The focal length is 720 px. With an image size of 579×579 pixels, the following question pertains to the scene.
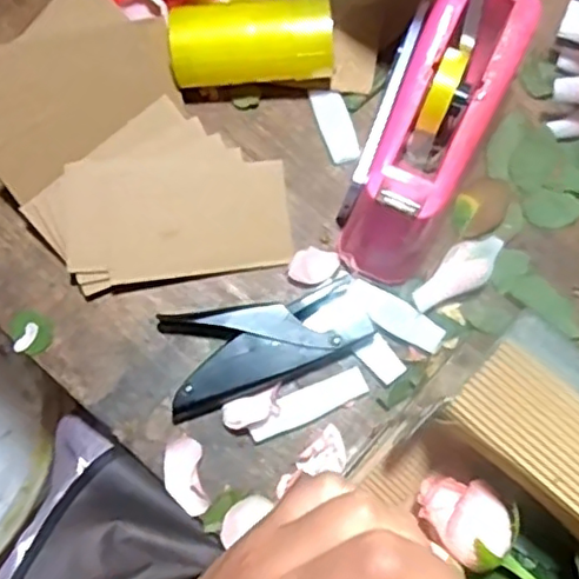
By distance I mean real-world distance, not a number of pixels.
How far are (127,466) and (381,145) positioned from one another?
284 millimetres

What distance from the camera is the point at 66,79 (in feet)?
1.726

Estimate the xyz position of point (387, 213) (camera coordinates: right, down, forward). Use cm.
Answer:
(6.2, -4.8, 45.4)

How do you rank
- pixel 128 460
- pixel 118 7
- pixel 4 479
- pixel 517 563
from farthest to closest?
pixel 4 479, pixel 118 7, pixel 128 460, pixel 517 563

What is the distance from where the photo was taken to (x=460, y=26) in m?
0.495

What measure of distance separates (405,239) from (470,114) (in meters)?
0.100

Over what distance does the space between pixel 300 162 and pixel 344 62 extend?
91 mm

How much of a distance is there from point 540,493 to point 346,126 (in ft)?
1.084

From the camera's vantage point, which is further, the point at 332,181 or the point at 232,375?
the point at 332,181

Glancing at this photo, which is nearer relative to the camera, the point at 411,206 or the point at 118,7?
the point at 411,206

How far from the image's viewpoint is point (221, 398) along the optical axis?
50.2cm

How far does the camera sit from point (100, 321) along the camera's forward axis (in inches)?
20.97

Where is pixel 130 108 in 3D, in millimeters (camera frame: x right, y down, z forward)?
(-123, -139, 549)

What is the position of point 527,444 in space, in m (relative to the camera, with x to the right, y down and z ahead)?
(0.109, 0.071, 0.331)

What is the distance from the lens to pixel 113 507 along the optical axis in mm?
501

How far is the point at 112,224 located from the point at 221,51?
0.149 meters

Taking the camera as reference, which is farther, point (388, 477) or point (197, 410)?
point (197, 410)

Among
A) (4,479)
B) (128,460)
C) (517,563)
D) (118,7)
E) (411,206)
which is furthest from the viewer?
(4,479)

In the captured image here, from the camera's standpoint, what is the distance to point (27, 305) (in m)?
0.534

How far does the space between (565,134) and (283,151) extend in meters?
0.217

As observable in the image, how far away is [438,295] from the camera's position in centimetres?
51.5

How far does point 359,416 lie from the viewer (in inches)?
20.24

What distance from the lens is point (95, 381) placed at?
20.55 inches
